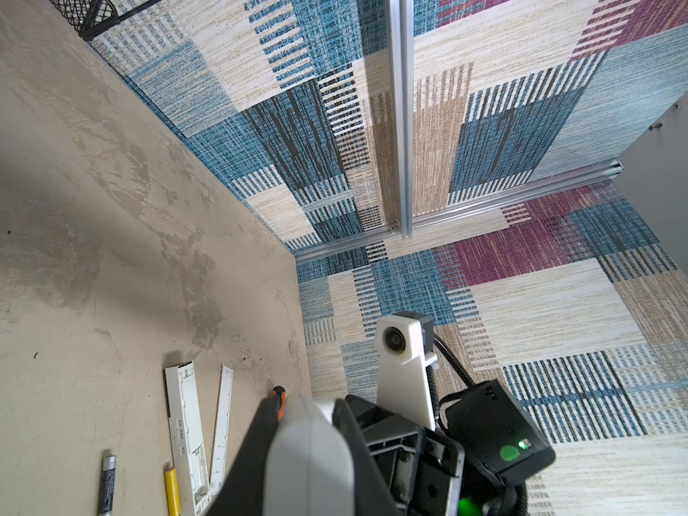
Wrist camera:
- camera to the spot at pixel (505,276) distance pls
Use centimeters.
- Approximately 87.5 cm.
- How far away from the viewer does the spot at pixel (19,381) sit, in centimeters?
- It's 18.5 cm away.
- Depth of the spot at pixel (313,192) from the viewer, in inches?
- The camera is 29.0 in from the spot at pixel (313,192).
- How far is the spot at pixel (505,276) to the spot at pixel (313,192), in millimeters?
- Straight line: 579 mm.
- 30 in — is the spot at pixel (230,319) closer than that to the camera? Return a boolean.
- True
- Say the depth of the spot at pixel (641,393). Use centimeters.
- 74.2 cm.
